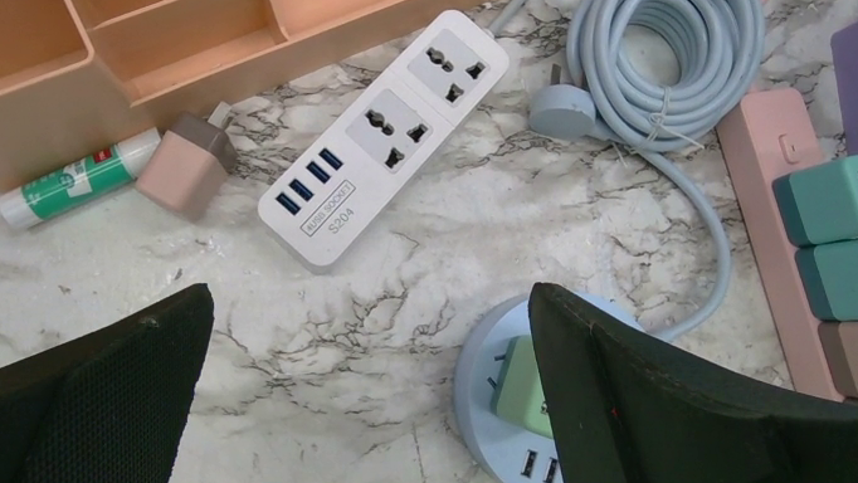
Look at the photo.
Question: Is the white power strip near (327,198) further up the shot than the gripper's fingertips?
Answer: Yes.

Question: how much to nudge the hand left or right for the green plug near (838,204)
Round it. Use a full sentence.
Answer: Relative to the jaws, the side-to-side position of the green plug near (838,204) is 9 inches right.

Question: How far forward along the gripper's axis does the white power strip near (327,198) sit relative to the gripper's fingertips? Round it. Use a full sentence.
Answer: Depth-wise, along the approach, the white power strip near (327,198) lies in front of the fingers by 4 inches.

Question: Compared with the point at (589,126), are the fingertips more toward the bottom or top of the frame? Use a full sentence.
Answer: The fingertips are nearer the bottom of the frame than the point at (589,126).

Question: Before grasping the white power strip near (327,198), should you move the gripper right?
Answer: no

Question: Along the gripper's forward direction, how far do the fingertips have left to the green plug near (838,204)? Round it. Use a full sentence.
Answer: The green plug near (838,204) lies ahead of the gripper tips, along the gripper axis, by 4 inches.

